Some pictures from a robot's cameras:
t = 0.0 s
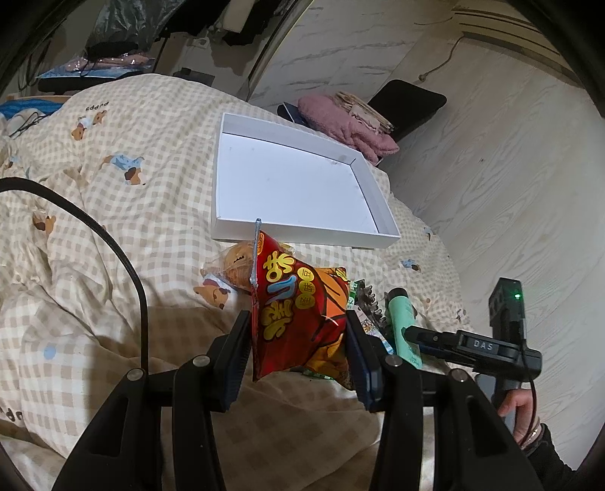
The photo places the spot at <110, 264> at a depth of 16cm.
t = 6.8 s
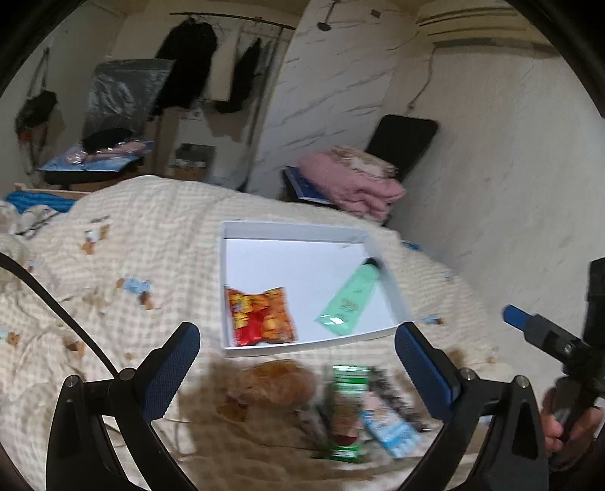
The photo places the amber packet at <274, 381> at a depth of 19cm.
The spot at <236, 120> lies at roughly 139cm from the camera.
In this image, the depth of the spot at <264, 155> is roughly 145cm.
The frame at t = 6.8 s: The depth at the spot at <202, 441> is 14cm.
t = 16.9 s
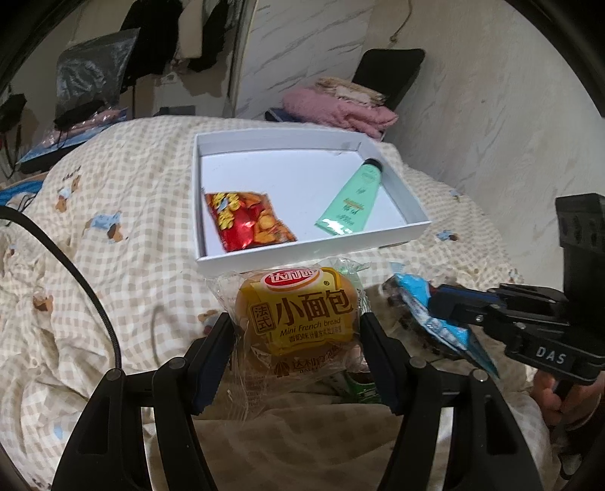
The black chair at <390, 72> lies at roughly 73cm from the camera.
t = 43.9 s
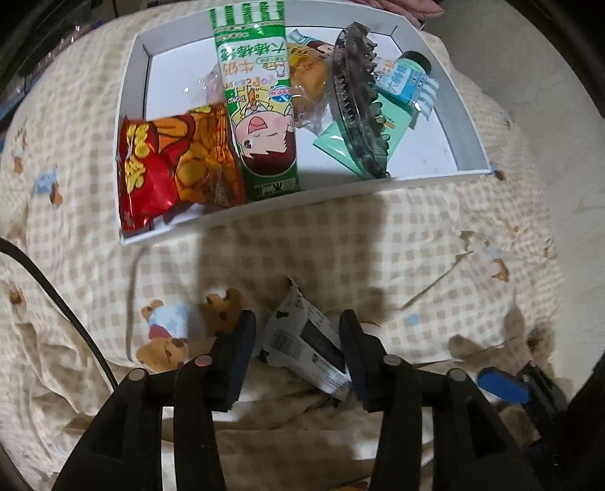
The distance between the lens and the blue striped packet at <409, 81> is 12cm.
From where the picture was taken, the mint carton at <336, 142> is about 14cm away.
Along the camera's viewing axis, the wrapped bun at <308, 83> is 11cm out.
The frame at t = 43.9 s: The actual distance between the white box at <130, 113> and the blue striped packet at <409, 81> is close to 20cm.
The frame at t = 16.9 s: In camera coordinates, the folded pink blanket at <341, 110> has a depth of 63cm.
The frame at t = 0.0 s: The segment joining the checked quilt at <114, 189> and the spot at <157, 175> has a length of 6cm.
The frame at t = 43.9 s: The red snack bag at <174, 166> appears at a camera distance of 10cm.
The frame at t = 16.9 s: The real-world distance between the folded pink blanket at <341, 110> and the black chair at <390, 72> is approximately 45cm.
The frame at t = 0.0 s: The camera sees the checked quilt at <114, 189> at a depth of 20cm.
